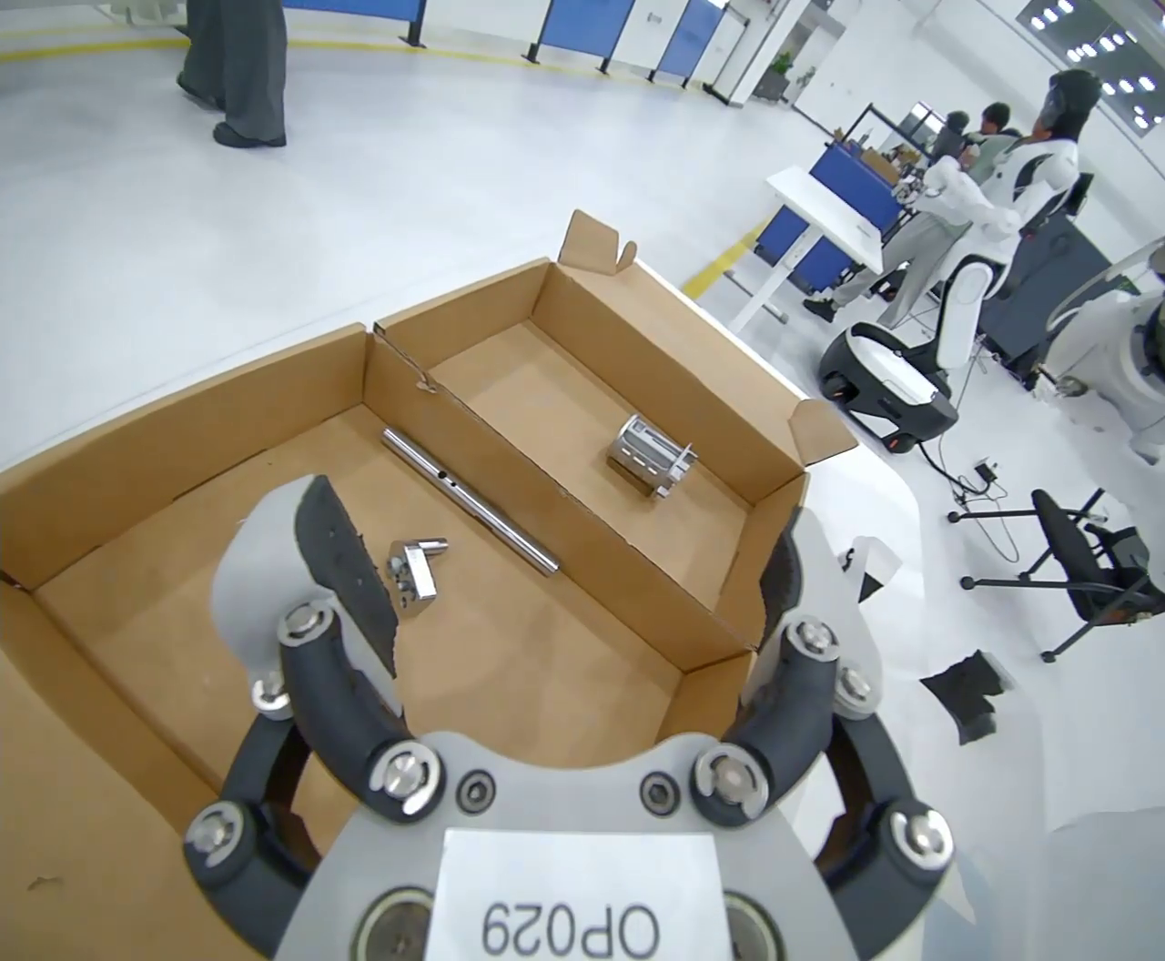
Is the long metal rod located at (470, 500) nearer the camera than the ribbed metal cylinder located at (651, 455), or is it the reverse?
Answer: Pretty sure it's the long metal rod.
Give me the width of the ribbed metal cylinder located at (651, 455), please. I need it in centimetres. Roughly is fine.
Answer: roughly 4 centimetres
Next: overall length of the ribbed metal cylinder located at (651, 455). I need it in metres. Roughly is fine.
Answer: I'd put the ribbed metal cylinder located at (651, 455) at 0.06 metres.
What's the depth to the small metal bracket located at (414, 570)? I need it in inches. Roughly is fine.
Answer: Depth: 9 inches.
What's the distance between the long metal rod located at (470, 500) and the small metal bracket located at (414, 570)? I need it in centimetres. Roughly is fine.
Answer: Looks like 7 centimetres.
